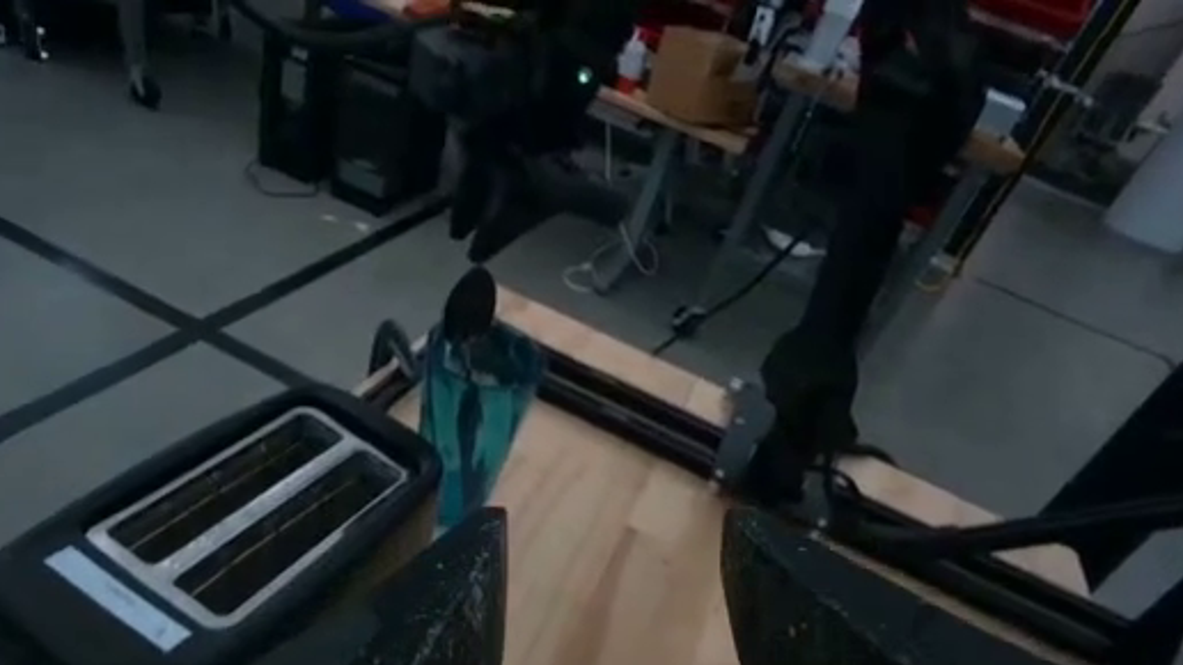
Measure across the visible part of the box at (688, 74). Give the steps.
Physical size ≈ 35.4 cm
Opposite edges: (652, 68), (755, 87)
Size in the image = √((755 − 652)² + (87 − 68)²) = 105 px
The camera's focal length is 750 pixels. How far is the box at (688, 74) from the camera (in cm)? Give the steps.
Distance = focal length × physical size / size in the image = 750 × 35.4 / 105 = 252.9 cm
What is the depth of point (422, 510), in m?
0.422
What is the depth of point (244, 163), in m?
3.005
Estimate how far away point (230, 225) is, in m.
2.614
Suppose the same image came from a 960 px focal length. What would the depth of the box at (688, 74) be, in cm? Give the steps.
Distance = focal length × physical size / size in the image = 960 × 35.4 / 105 = 323.7 cm
